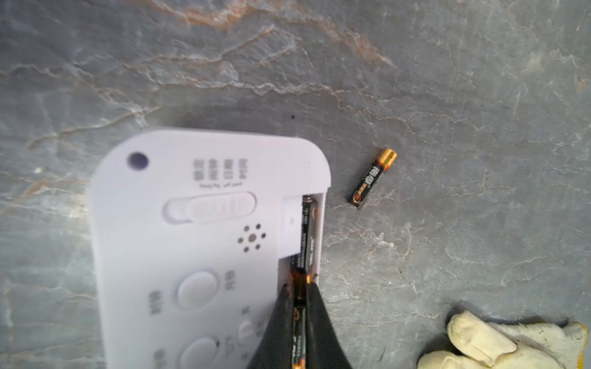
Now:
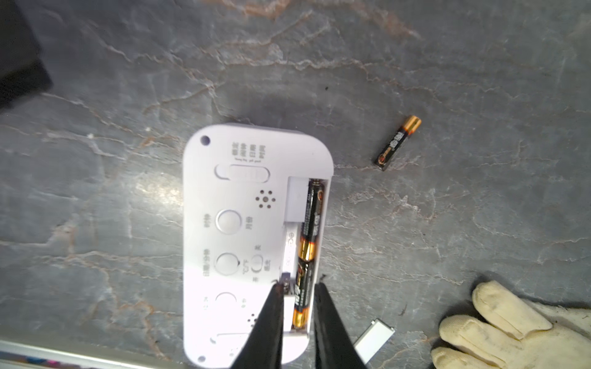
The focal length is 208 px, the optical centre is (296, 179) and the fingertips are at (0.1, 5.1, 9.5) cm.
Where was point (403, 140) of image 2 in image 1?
[378, 175]
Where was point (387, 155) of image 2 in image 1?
[363, 193]
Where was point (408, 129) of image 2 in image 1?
[383, 163]
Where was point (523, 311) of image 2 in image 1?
[493, 338]
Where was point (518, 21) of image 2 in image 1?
[481, 55]
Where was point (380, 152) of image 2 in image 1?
[354, 189]
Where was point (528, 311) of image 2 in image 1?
[497, 337]
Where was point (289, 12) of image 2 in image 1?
[245, 25]
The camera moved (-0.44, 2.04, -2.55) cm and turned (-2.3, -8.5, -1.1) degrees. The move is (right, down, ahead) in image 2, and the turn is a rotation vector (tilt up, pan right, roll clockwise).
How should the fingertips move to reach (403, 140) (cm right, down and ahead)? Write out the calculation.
In image 1: (378, 175)
Lens distortion: small, but non-square pixels can throw off triangulation
Estimated depth ≈ 15.4 cm
Right of the camera ≈ 7.9 cm
Down from the camera ≈ -2.7 cm
Offset = (right, down, depth) - fingertips = (7.9, -2.7, 15.4) - (0.1, 5.1, 9.5) = (7.8, -7.8, 5.9) cm
If I closed now, would that point be between the fingertips? no
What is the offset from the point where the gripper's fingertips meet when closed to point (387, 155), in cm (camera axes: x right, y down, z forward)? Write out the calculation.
In image 1: (363, 193)
Lens distortion: small, but non-square pixels can throw off triangulation
Estimated depth ≈ 15.3 cm
Right of the camera = (x - centre x) * depth / focal length = (387 - 296) * 15.3 / 208 = 6.7 cm
Down from the camera = (y - centre y) * depth / focal length = (155 - 179) * 15.3 / 208 = -1.8 cm
Offset = (right, down, depth) - fingertips = (6.7, -1.8, 15.3) - (0.1, 5.1, 9.5) = (6.6, -6.9, 5.8) cm
If I closed now, would that point be between the fingertips? no
